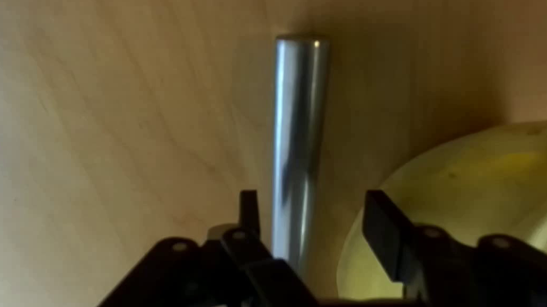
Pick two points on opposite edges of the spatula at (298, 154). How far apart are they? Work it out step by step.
Physical size: about 2.0 cm
Edges: (273, 153), (319, 155)
Size in pixels = sqrt((319 - 273)^2 + (155 - 153)^2) = 46 px
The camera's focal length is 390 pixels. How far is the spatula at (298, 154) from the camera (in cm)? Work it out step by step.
Depth = focal length * physical size / size in pixels = 390 * 2.0 / 46 = 17.0 cm
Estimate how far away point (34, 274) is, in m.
0.26
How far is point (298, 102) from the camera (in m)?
0.15
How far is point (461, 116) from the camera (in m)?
0.17
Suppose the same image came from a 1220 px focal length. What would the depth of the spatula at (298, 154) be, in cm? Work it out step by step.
Depth = focal length * physical size / size in pixels = 1220 * 2.0 / 46 = 53.0 cm
